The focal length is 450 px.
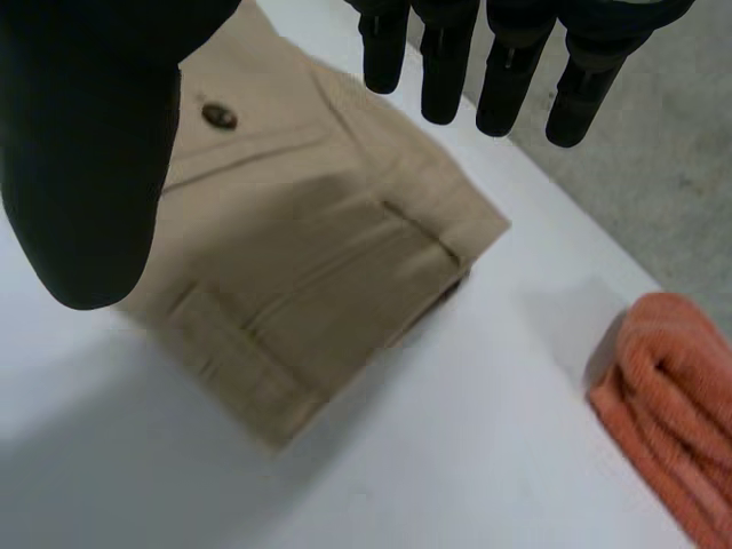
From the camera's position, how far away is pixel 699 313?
1.221 feet

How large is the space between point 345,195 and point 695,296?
0.55 m

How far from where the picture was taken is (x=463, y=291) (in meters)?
0.30

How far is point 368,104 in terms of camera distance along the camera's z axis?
1.304 feet

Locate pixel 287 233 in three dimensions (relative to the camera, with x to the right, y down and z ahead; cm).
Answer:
(-3.8, -1.9, 23.3)

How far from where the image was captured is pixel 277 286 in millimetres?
206

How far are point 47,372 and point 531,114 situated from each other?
0.65m

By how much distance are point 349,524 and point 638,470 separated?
0.21 metres

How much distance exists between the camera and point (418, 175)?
1.176 feet

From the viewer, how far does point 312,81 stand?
367 millimetres

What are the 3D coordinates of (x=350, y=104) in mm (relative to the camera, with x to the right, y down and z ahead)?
(-10, -139, 378)

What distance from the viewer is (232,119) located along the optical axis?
0.27 m

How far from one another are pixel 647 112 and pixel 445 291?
0.46m

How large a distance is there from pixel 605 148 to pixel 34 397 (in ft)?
2.15

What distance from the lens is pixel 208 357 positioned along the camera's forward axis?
16.7cm

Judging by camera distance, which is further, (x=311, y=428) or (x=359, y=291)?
(x=359, y=291)

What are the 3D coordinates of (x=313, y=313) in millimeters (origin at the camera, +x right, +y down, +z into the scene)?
(-22, 20, 207)

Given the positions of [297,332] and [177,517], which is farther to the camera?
[297,332]

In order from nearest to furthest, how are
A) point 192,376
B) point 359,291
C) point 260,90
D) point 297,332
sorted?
point 192,376 < point 297,332 < point 359,291 < point 260,90

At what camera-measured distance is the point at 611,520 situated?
233mm

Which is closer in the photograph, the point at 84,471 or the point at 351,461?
the point at 84,471

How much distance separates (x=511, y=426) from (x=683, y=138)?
50.1 centimetres

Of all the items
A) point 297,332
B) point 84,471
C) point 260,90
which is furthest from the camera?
point 260,90
